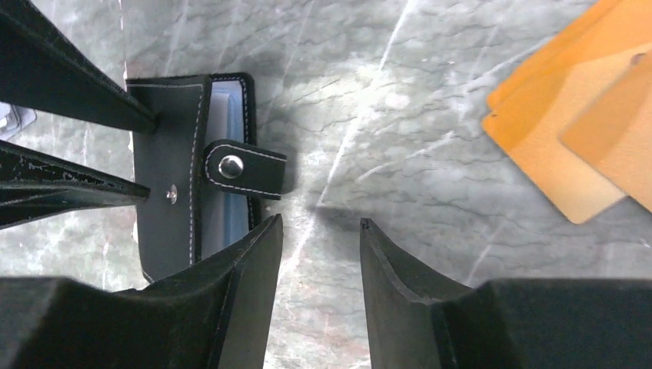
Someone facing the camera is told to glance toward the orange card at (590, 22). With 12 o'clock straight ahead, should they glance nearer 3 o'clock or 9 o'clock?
9 o'clock.
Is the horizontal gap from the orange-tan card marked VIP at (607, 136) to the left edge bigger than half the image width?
Yes.
